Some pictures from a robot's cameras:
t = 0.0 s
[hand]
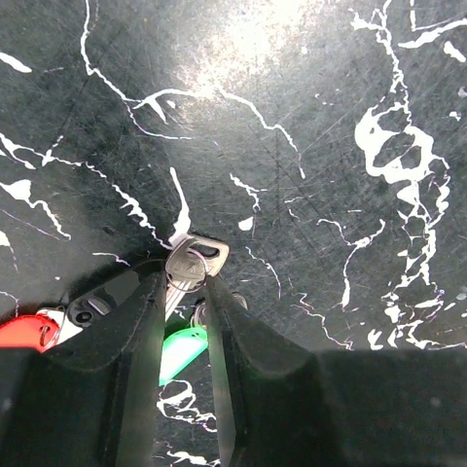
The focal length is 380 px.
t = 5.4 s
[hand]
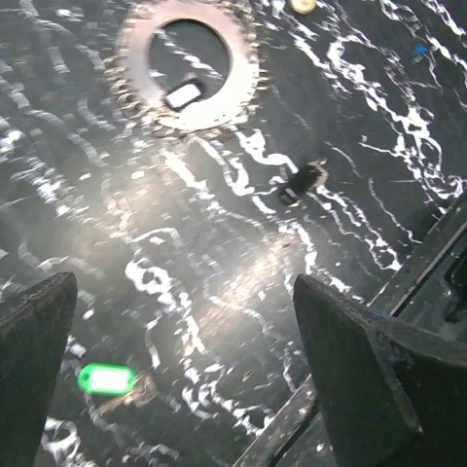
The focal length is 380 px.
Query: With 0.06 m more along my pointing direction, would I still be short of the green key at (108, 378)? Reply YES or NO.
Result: NO
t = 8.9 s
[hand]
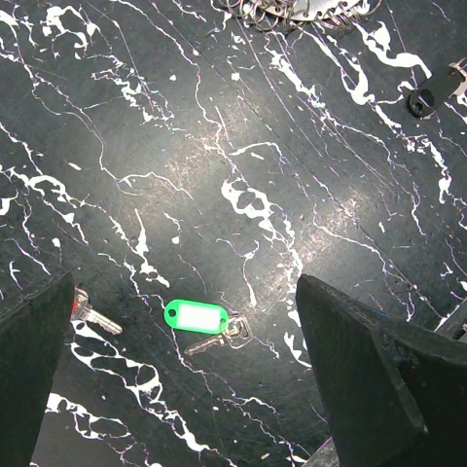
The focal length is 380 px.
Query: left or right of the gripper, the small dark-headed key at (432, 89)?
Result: right
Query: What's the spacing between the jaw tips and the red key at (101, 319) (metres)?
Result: 0.161
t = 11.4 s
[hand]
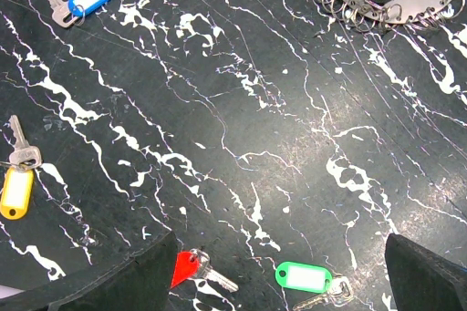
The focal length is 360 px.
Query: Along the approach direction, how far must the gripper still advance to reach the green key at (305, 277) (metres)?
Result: 0.063
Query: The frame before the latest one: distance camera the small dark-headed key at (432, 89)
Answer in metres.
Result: 0.303
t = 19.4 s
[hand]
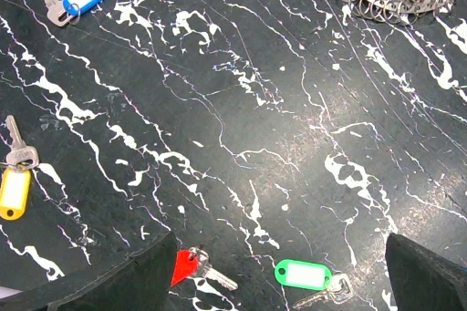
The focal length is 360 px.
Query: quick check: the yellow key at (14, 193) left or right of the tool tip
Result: left
